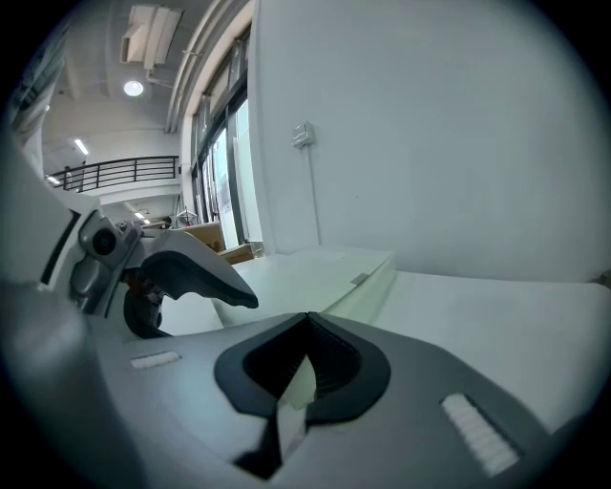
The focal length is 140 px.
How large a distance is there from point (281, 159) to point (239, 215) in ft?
3.972

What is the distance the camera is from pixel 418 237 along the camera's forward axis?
0.340 meters

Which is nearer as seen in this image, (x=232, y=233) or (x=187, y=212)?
(x=232, y=233)

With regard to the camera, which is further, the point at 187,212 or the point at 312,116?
the point at 187,212

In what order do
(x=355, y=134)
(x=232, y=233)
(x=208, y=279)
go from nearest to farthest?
(x=208, y=279), (x=355, y=134), (x=232, y=233)

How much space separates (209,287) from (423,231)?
458mm

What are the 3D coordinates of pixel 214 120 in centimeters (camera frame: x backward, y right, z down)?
(-157.5, -142.9, -185.4)

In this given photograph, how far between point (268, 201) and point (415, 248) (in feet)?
2.181

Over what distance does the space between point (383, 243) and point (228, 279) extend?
422 millimetres

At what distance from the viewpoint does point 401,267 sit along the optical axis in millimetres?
384

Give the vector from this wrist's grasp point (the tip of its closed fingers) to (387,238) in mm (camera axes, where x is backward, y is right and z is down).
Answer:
(-291, 242, -65)

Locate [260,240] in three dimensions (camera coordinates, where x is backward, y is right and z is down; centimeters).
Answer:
(-147.3, -50.3, -2.1)

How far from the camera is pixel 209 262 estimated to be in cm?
10.1

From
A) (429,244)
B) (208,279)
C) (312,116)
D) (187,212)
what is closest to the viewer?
(208,279)

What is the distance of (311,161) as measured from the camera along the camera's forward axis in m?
0.514

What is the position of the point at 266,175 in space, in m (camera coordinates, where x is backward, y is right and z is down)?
(-0.691, -0.212, -0.346)

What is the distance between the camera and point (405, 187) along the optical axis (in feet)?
1.108

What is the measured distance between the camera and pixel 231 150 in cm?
145.0

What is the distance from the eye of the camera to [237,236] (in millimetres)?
1640

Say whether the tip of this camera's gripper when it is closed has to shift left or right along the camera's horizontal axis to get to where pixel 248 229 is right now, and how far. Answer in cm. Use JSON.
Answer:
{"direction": "left", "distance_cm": 67.8}

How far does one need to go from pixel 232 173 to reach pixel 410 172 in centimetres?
178.8

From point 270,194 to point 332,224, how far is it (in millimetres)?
379

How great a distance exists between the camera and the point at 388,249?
1.311 ft

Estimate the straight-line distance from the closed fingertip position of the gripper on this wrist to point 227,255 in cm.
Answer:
75.3

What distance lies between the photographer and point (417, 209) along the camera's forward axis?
32.9 cm
